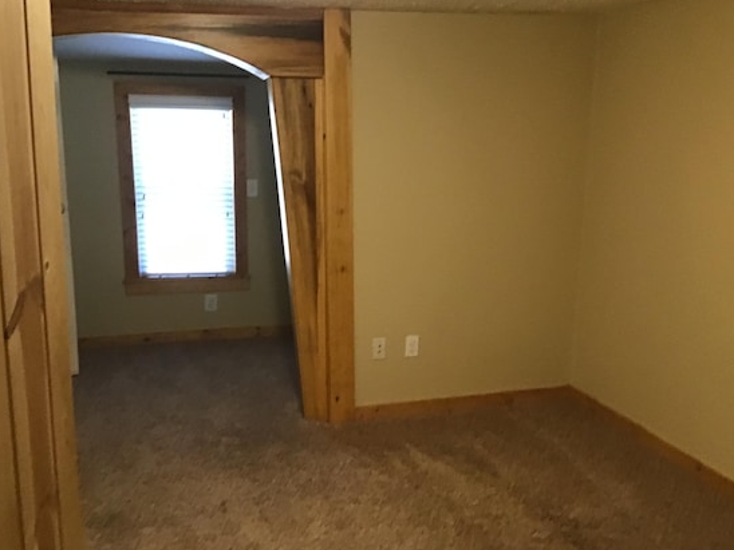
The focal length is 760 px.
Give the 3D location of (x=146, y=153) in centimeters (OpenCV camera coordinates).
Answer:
(-151, -84, 525)

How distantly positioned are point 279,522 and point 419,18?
94.0 inches

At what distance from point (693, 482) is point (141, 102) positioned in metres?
4.07

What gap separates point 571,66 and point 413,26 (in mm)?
876

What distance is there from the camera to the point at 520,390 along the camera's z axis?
424 centimetres

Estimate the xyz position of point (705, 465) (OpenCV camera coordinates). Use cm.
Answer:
(148, 83, 334)

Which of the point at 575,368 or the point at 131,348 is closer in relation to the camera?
the point at 575,368

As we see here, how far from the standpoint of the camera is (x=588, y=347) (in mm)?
4159

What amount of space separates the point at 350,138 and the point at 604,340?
5.57 ft

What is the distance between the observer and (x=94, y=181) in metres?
5.22

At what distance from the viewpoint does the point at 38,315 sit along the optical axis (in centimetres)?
89

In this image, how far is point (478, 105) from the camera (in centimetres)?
384

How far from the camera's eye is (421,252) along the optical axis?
3.91 metres

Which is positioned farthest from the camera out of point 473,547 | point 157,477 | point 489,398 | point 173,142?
point 173,142

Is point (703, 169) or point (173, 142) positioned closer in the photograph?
point (703, 169)

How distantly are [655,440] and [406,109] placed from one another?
6.56ft

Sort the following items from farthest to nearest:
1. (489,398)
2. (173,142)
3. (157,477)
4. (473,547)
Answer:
1. (173,142)
2. (489,398)
3. (157,477)
4. (473,547)

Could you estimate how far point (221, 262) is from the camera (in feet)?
18.2

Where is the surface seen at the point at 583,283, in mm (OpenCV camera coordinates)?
(1177, 44, 4150)

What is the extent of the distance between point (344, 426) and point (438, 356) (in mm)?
623

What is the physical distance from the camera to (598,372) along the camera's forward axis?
408cm

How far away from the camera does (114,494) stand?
3.17m
